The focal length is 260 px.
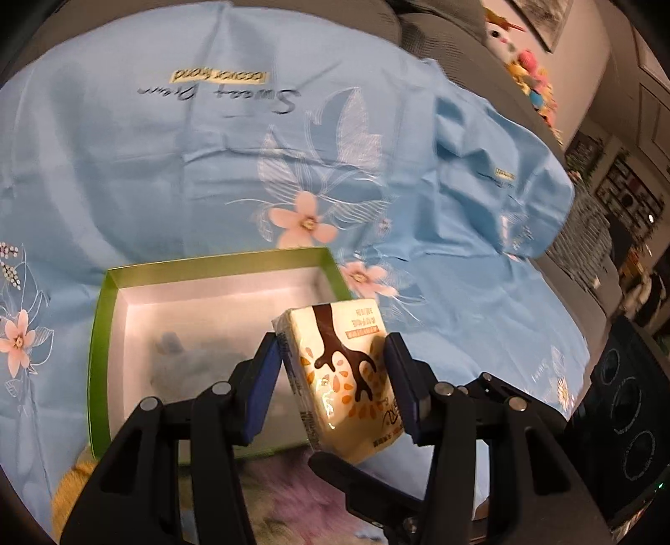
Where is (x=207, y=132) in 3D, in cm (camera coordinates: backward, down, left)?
(-20.7, -14.0, 12.7)

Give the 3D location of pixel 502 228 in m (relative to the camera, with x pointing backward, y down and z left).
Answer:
(-0.530, -0.108, -0.412)

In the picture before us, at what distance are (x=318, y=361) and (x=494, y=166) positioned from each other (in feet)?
1.564

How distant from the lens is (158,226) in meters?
0.233

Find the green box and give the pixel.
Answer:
[100,319]

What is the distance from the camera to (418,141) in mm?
301

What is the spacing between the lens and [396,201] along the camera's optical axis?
0.345 m

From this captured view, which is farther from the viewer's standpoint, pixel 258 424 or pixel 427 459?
pixel 427 459

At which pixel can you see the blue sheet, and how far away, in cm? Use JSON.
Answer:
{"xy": [125, 168], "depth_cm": 18.2}

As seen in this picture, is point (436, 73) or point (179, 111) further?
point (436, 73)

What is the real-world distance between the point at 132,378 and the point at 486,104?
0.860 m

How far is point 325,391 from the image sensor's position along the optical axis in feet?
0.315

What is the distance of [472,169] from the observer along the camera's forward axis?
1.333 feet

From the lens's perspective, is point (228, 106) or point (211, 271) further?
point (211, 271)

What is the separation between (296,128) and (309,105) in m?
0.031

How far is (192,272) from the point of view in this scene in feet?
0.838

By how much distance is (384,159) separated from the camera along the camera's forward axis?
0.296 metres

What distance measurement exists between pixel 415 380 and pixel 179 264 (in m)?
0.255

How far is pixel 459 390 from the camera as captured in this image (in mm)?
73
